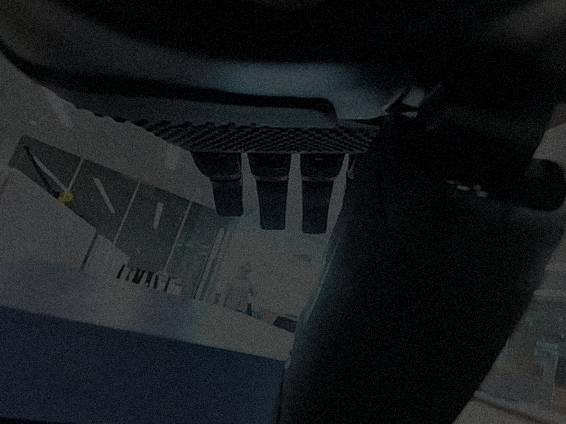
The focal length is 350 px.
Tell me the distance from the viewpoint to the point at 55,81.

0.063 metres

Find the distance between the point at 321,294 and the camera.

0.088 metres

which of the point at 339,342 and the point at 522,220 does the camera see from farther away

the point at 339,342

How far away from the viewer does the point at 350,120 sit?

0.078 metres

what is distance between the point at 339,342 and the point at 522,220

0.047 metres

